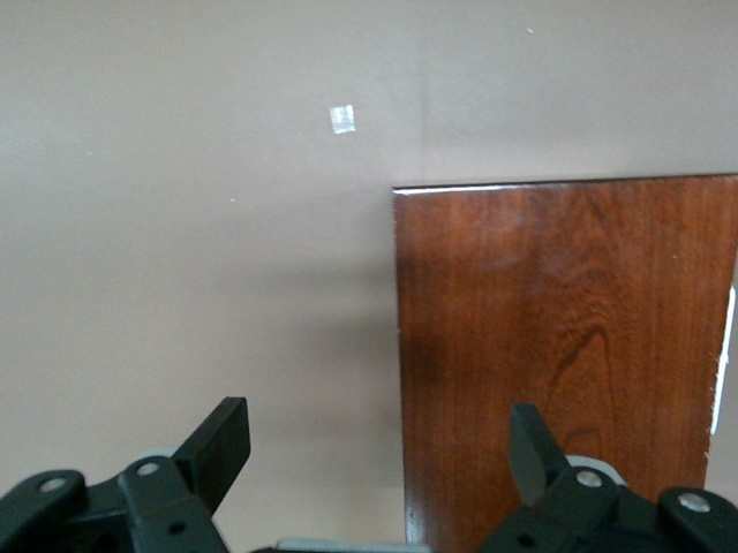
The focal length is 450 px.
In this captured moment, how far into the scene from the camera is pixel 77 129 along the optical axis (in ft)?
1.756

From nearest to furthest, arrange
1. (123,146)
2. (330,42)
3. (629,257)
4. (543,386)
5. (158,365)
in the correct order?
1. (629,257)
2. (543,386)
3. (330,42)
4. (123,146)
5. (158,365)

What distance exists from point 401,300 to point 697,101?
0.426 meters

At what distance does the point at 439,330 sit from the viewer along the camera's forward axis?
0.355 metres

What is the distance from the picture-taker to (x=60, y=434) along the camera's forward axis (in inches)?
25.08

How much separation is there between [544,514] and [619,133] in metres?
0.534

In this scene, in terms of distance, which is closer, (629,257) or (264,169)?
(629,257)

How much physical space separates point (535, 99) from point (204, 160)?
39.3 cm

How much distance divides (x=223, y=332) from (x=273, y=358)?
0.246 feet

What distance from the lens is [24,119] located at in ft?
1.757

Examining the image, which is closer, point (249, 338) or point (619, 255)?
point (619, 255)

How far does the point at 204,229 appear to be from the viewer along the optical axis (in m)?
0.556

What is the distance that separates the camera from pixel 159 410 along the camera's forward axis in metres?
0.620

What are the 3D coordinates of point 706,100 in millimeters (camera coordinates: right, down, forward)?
(372, -202, 494)

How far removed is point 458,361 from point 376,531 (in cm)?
41.8

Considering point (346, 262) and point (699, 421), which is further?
point (346, 262)

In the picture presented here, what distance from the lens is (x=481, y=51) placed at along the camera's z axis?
19.45 inches

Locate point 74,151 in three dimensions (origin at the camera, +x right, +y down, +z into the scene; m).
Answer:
(-0.365, -0.159, 0.541)

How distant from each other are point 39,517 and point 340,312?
1.587ft

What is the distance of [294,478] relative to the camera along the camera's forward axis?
63.2cm

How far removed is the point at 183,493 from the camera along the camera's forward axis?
0.093 metres

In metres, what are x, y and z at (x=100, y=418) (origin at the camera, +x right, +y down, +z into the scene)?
(-0.385, 0.195, 0.628)

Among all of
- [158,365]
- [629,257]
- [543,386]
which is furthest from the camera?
[158,365]
